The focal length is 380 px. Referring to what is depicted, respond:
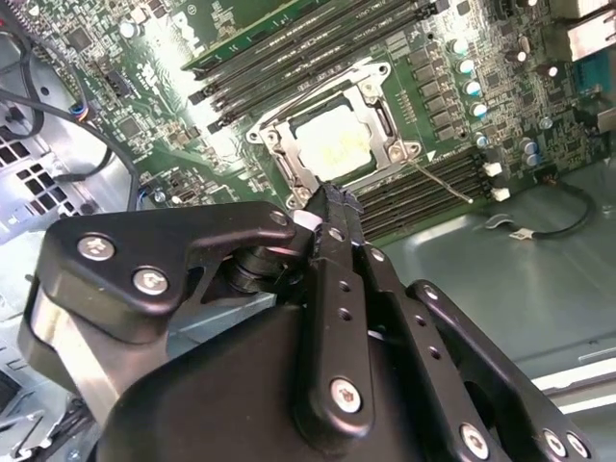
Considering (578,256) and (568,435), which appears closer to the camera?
(568,435)

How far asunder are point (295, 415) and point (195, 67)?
0.207 m

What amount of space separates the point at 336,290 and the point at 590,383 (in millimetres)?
130

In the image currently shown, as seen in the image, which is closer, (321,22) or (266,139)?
(321,22)

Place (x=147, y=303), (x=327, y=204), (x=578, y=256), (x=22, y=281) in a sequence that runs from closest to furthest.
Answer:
1. (x=147, y=303)
2. (x=327, y=204)
3. (x=578, y=256)
4. (x=22, y=281)

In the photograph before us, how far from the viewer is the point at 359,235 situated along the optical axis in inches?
5.44

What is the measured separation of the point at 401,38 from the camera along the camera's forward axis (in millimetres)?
225

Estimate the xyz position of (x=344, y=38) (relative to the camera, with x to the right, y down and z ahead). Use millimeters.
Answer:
(23, -114, 225)

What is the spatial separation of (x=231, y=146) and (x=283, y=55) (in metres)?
0.070

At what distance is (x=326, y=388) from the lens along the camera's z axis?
2.43 inches

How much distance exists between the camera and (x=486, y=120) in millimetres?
246

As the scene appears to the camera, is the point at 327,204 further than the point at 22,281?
No

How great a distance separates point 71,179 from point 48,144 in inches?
1.20

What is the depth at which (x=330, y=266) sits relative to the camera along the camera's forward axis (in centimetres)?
9.9

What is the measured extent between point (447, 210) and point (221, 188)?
16.5 cm

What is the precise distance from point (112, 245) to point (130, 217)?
0.036 feet

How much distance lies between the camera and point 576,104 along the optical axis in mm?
237

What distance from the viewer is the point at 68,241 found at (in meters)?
0.067

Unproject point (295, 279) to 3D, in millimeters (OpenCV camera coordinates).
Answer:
(-3, 15, 114)

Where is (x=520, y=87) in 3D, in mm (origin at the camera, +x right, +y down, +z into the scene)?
(133, -88, 235)

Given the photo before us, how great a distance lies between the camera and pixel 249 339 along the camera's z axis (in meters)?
0.073

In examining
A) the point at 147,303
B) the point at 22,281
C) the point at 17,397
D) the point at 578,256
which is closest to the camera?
the point at 147,303

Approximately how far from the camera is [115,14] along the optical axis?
228mm
